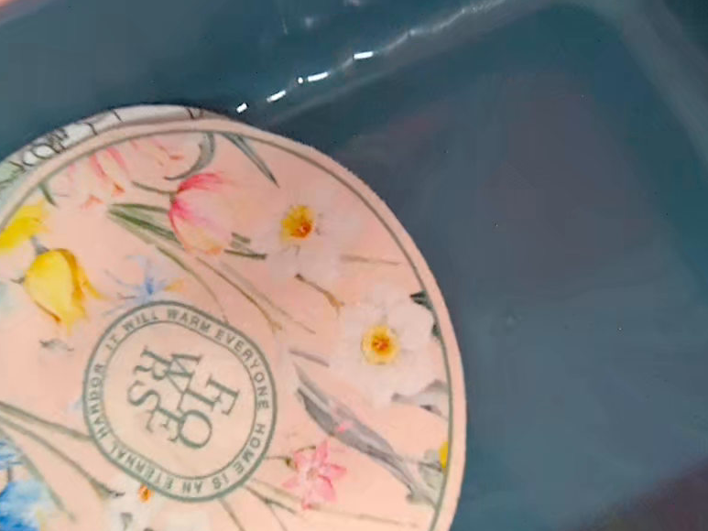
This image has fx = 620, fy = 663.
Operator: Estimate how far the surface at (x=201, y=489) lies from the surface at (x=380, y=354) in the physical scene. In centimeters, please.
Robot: approximately 7 centimeters
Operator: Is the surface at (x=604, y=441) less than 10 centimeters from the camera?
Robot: no
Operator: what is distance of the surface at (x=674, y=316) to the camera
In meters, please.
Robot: approximately 0.20 meters
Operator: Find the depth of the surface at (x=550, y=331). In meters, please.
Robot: approximately 0.21 meters
